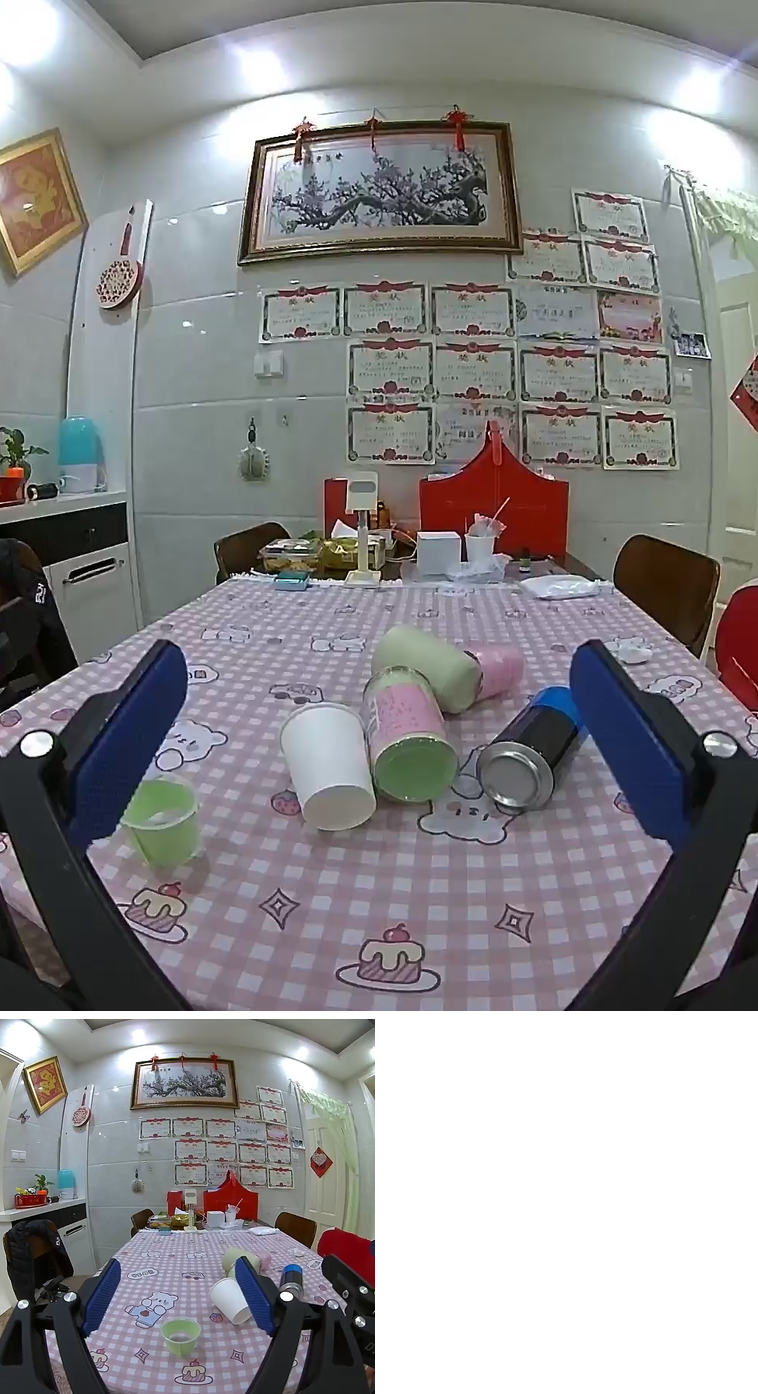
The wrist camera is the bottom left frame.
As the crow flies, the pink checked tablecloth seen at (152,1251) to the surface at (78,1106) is 163.4 centimeters.
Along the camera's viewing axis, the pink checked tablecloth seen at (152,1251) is 68.3 centimeters out.
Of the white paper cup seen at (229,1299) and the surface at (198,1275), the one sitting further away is the surface at (198,1275).
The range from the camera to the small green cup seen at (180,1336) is 26.5 centimeters.
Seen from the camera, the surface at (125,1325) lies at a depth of 28.0 centimeters.
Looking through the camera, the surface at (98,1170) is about 145.8 centimeters away.
